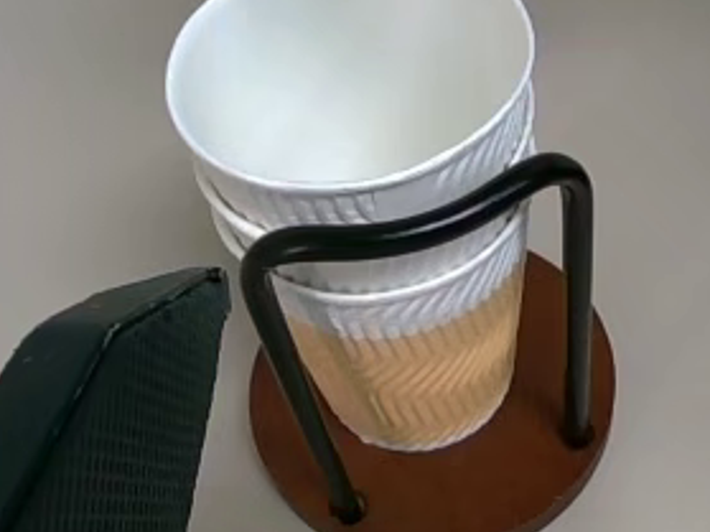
(1) I want to know how far pixel (181, 523) is from the camera. Reply in plain English.
Solution: Around 0.09 m.
(2) Which is farther away in this picture, pixel (314, 273) or pixel (398, 128)? Reply in plain English.
Solution: Pixel (398, 128) is more distant.
(3) Need depth of pixel (390, 44) from the camera. Reply in plain English.
Solution: Maybe 0.23 m.
(4) the depth at pixel (690, 505)? Reply in plain English.
Solution: Depth: 0.26 m.
(5) What is the distance between pixel (690, 505) and pixel (64, 502), measured point to point? Reply in plain English.
Solution: approx 0.22 m
(6) What's the depth of pixel (360, 29) in this frame? Reply in plain English.
Solution: About 0.23 m from the camera.
(7) In this photo, does pixel (64, 502) lie less than 0.15 m from the point the shot was taken from?
Solution: Yes.
